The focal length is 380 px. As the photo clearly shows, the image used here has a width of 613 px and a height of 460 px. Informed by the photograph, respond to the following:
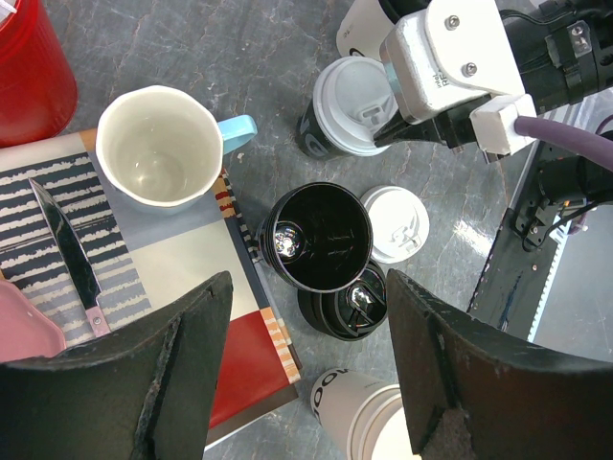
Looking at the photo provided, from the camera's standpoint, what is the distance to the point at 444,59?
153 millimetres

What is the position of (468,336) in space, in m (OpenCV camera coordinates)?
(0.034, 0.023, 0.081)

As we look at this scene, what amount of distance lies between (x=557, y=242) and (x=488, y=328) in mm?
595

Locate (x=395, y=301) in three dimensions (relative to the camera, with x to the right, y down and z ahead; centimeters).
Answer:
(2.9, 2.4, 13.0)

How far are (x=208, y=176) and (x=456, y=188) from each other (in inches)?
14.04

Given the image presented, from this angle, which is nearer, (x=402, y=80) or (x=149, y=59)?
(x=402, y=80)

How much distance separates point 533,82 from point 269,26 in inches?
12.09

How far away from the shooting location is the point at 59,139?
12.55 inches

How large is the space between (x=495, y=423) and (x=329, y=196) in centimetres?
27.4

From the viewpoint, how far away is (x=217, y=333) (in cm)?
12.8

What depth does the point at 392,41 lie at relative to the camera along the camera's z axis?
0.548 ft

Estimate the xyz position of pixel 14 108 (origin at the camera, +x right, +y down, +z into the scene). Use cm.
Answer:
(-20.5, -8.5, 25.7)

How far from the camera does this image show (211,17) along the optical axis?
0.391 meters

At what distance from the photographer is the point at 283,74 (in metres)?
0.418

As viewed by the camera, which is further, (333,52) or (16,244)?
(333,52)

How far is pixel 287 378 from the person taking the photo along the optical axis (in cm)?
38.3

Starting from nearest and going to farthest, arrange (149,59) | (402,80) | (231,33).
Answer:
(402,80)
(149,59)
(231,33)

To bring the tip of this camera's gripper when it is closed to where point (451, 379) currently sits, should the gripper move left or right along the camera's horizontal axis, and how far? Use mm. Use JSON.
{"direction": "right", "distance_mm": 30}

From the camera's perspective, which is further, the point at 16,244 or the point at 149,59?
the point at 149,59

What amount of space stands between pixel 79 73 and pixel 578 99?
1.284 ft

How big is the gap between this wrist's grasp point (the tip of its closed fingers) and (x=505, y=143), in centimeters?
10.0

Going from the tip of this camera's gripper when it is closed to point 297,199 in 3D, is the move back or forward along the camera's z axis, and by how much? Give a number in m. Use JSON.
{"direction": "forward", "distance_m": 0.186}

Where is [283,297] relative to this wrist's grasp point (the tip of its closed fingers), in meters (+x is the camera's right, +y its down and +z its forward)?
(-0.029, 0.051, 0.250)

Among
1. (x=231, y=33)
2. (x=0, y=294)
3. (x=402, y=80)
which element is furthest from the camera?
(x=231, y=33)

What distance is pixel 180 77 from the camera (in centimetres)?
37.4

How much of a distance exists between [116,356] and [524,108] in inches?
6.64

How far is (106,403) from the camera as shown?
6.1cm
